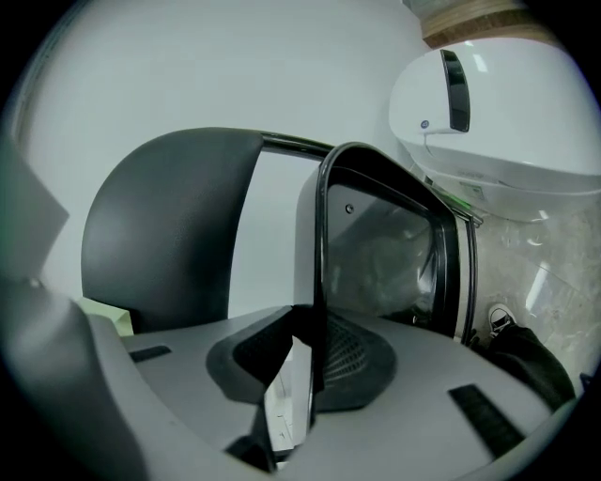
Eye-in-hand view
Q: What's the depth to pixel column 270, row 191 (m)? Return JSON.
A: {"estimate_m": 0.43}
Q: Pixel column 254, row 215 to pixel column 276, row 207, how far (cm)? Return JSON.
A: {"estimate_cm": 8}
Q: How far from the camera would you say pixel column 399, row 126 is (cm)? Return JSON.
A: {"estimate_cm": 30}
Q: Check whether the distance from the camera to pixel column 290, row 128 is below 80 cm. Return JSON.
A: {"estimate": true}
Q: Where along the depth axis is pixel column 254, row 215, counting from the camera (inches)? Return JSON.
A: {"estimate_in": 17}
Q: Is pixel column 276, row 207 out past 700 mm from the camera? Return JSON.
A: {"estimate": false}
